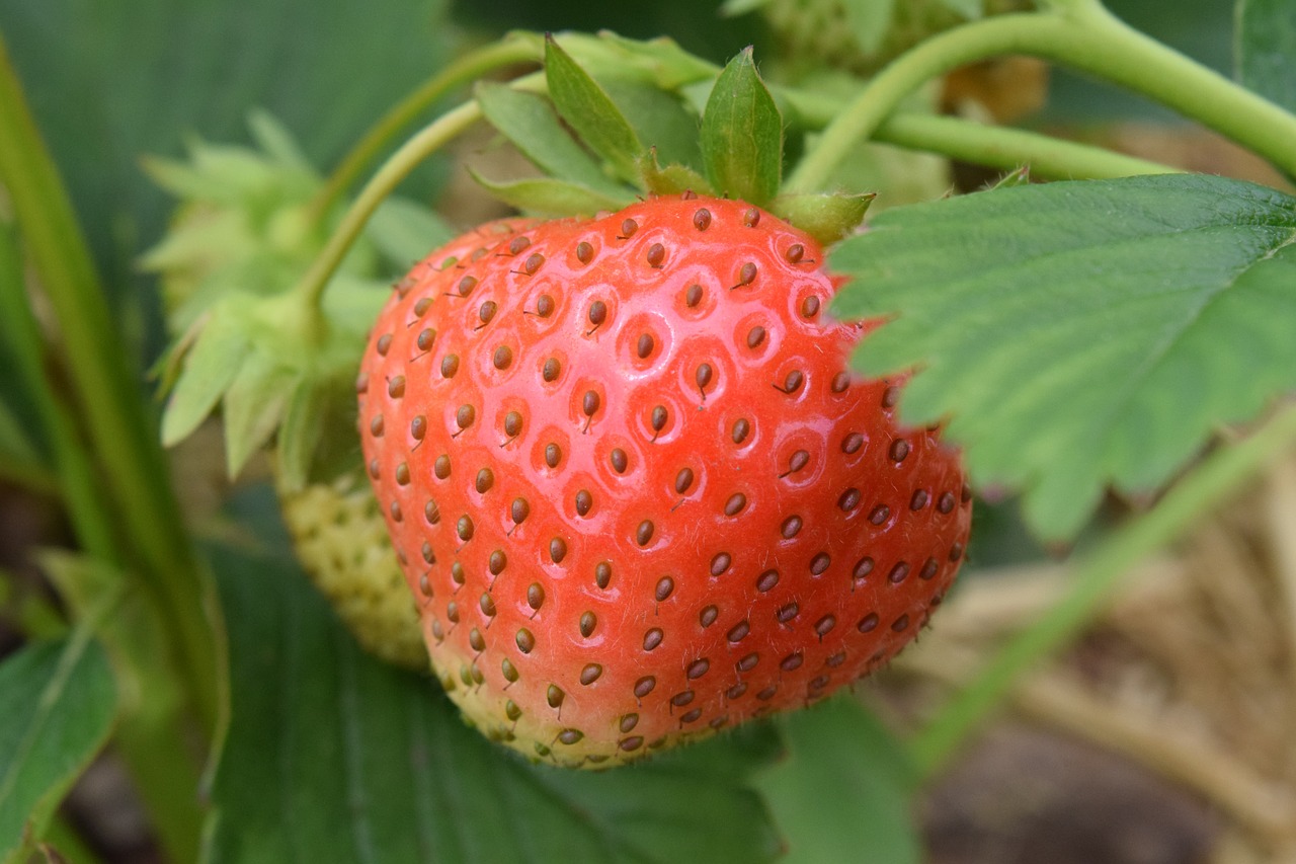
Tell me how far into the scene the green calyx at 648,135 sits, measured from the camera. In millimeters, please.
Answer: About 125mm
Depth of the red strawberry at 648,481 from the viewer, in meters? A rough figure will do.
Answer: About 0.11m
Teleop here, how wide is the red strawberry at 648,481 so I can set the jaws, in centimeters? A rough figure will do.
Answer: About 4cm
